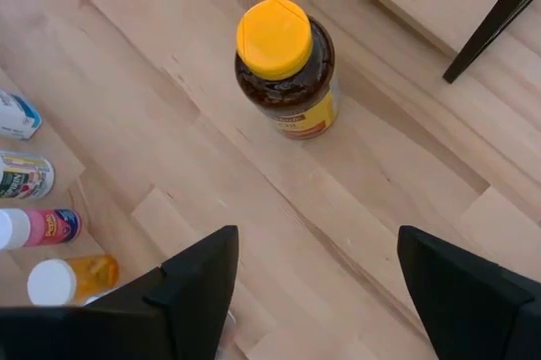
[request] robot gripper, reach the yellow cap located at (275, 43): which vertical image direction?
[reply] Up
[request] Seen from the wrist camera, is moving the yellow cap located at (275, 43) toward the white bottle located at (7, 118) a move to the right or to the left?
[reply] Left
[request] Against the yellow cap located at (275, 43) as a reference, what is the depth of the white bottle relative to the camera? Answer farther or closer.
[reply] Farther
